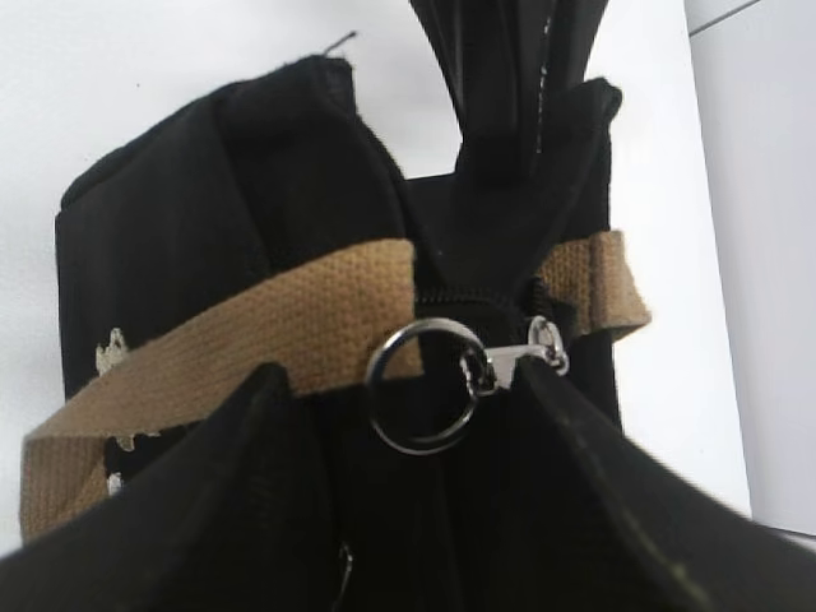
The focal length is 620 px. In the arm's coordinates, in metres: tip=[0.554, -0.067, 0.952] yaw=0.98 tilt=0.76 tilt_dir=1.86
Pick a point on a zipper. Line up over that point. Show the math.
Zipper: at (459, 300)
Spot straight below the gripper: (404, 414)
Error right in the picture ≈ 0.009 m
Error up in the picture ≈ 0.021 m
Picture right, in the arm's axes = (cos(yaw), sin(yaw)) = (cos(0.98), sin(0.98)) = (0.557, 0.830)
Picture up, in the arm's axes = (-sin(yaw), cos(yaw)) = (-0.830, 0.557)
Move = error right × picture right + error up × picture up = 0.009 × (0.557, 0.830) + 0.021 × (-0.830, 0.557) = (-0.012, 0.019) m
Goal = tip + move = (0.554, -0.067) + (-0.012, 0.019) = (0.542, -0.048) m
Distance to move = √((-0.012)² + 0.019²) = 0.022 m
Lined up to begin with (within 0.02 m)? 0.022 ≥ 0.02, so no
